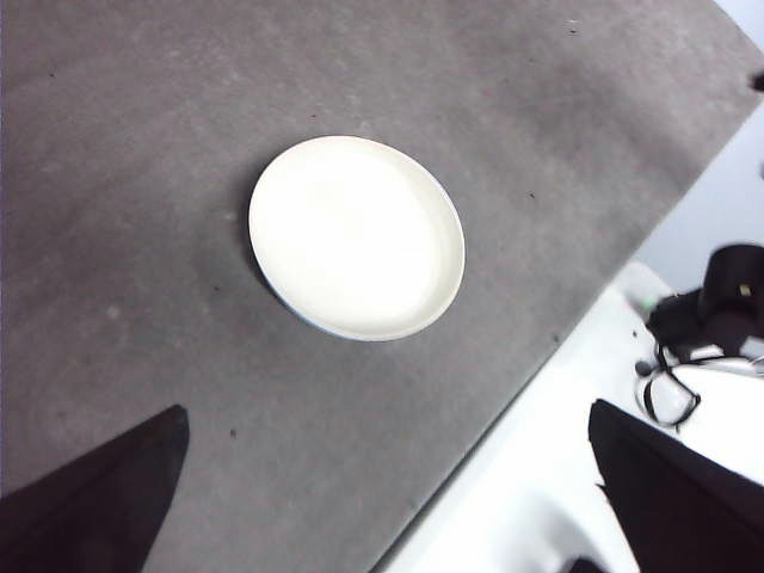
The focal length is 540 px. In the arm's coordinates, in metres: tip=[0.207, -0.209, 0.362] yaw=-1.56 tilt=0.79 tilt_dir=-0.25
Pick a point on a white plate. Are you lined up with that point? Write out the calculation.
White plate: at (356, 235)
Going straight down, the gripper lands at: (284, 490)
Offset right in the picture ≈ 0.050 m
Offset up in the picture ≈ 0.224 m
Picture right, in the arm's axes = (cos(yaw), sin(yaw)) = (cos(-1.56), sin(-1.56)) = (0.011, -1.000)
Picture up, in the arm's axes = (-sin(yaw), cos(yaw)) = (1.000, 0.011)
Move = offset right × picture right + offset up × picture up = 0.050 × (0.011, -1.000) + 0.224 × (1.000, 0.011) = (0.225, -0.048) m
Goal = tip + move = (0.207, -0.209) + (0.225, -0.048) = (0.432, -0.257) m
Length of the move = √(0.225² + (-0.048)²) = 0.230 m
Lined up (within 0.02 m)? 0.230 ≥ 0.02, so no
